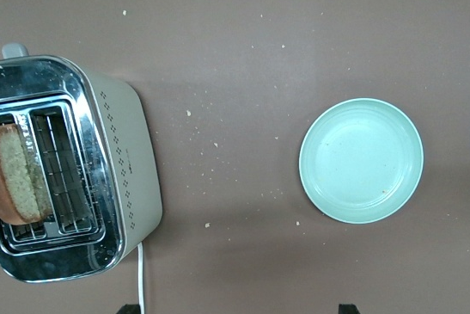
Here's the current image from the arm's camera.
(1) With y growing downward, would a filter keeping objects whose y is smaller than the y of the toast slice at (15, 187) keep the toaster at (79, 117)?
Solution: Yes.
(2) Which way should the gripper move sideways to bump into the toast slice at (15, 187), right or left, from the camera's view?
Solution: Left.
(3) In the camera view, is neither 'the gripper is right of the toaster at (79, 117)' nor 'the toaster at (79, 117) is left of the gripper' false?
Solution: Yes.
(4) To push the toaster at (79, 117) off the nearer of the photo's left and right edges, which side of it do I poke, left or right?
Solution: Right.
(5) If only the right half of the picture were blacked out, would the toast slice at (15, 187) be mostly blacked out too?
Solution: No.
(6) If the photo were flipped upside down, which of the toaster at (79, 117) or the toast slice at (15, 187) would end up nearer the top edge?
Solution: The toast slice.
